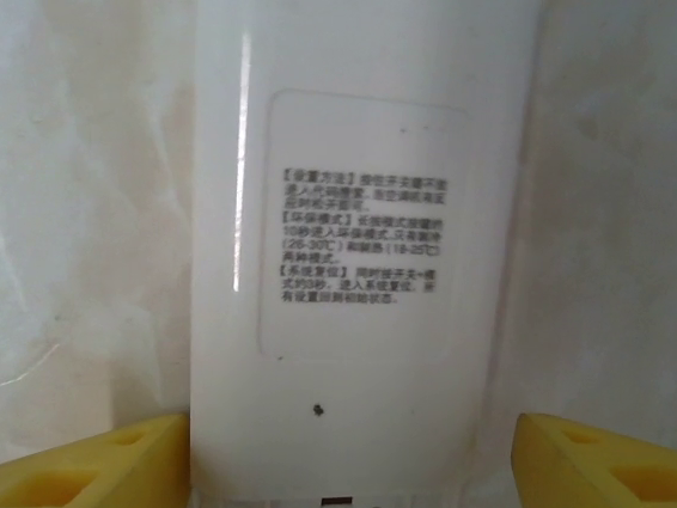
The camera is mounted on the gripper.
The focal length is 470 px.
- Pixel x=525, y=44 — depth?
a) 0.036 meters b) 0.292 meters c) 0.072 meters d) 0.145 meters
- c
- Please give distance of pixel x=297, y=189 from pixel x=309, y=128. Measure in meters.
- 0.009 meters
- Determine whether pixel x=309, y=128 is positioned at a distance of less than 0.03 meters from the camera.
a) Yes b) No
- b
